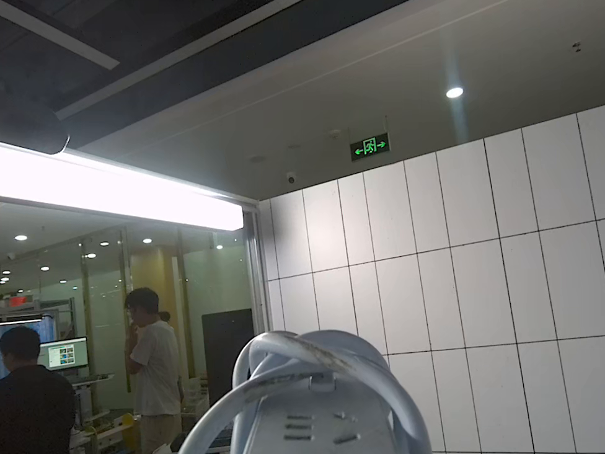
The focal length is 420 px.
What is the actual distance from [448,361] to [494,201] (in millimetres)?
271

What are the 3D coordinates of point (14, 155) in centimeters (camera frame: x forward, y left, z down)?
(47.3, 30.8, -7.0)

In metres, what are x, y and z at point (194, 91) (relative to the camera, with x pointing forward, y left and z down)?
(2.708, 0.661, -0.774)

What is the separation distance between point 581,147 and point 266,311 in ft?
2.08

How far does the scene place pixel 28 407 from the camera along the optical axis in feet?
7.01

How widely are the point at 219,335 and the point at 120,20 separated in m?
2.23

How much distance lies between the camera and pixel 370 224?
797 mm

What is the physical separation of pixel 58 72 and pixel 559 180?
282.4 cm

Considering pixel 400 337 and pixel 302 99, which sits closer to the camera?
pixel 400 337

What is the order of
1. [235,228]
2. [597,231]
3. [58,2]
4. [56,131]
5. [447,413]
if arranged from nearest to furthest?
[56,131] < [597,231] < [447,413] < [235,228] < [58,2]

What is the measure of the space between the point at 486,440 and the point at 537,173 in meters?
0.43

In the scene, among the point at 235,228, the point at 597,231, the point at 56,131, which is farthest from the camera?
the point at 235,228

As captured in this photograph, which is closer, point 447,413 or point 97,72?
point 447,413

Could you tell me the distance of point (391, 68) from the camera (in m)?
2.49

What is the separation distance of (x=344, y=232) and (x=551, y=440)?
485 millimetres

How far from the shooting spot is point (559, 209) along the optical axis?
0.65m

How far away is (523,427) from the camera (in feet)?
2.13

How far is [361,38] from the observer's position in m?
2.23

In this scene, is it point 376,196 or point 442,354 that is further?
point 376,196

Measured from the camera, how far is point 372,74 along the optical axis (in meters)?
2.53

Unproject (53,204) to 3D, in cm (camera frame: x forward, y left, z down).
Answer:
(52.9, 30.1, -2.3)

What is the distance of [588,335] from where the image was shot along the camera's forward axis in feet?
2.03

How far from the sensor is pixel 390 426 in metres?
0.12
